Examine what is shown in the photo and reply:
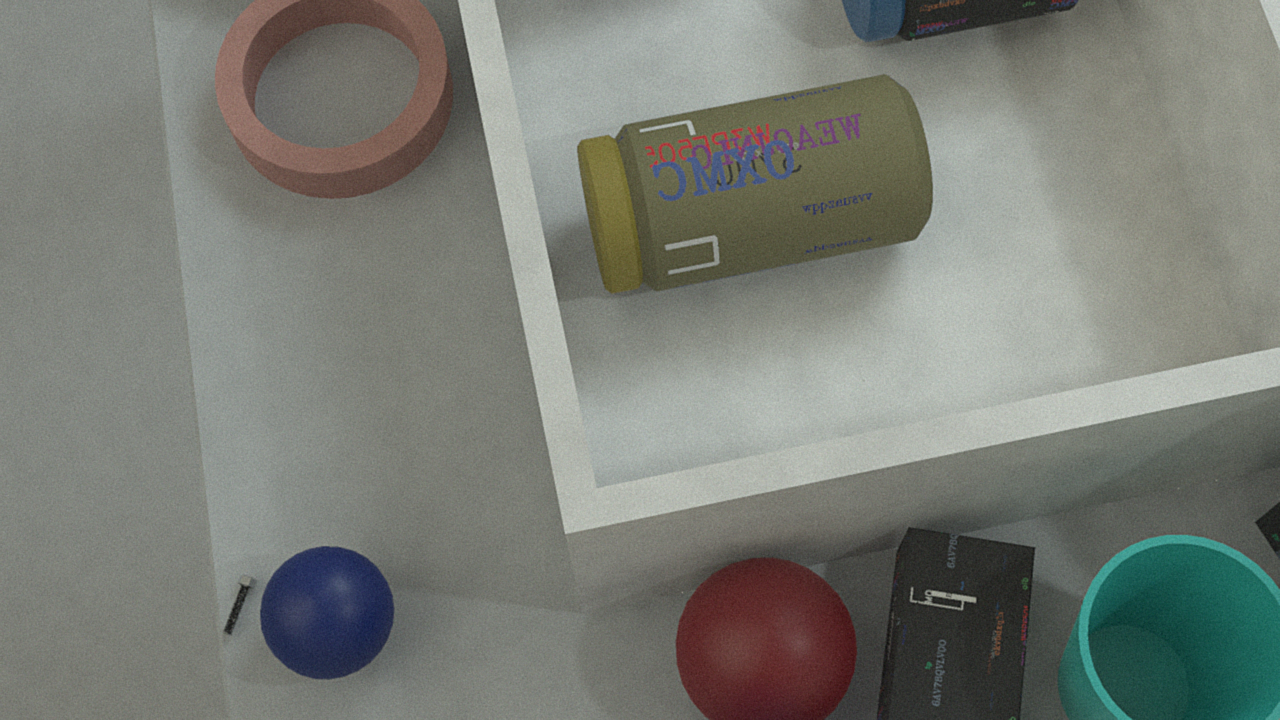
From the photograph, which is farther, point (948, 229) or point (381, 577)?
point (948, 229)

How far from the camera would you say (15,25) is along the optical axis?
1492 millimetres

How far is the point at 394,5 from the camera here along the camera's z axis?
29.06 inches

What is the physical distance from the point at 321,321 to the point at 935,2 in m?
0.288

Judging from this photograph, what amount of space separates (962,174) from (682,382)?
0.153m

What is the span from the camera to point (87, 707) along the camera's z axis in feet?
4.194

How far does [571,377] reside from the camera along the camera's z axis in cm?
57.3

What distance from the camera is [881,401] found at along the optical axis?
2.272ft

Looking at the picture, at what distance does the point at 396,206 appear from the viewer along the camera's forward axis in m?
0.730

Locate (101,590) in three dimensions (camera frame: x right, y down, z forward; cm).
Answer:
(-41.5, 17.8, 131.0)

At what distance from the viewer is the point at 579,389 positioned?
696 mm

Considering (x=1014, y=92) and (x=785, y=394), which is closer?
(x=785, y=394)

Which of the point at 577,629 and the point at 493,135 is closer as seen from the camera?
the point at 493,135

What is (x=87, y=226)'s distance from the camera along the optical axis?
1.421 metres

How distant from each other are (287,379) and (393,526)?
0.079 meters

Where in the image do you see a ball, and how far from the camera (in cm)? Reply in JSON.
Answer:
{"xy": [765, 643], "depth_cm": 59.4}

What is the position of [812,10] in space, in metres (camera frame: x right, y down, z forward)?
(0.077, -0.156, 0.759)

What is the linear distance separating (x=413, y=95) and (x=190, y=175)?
0.105 meters
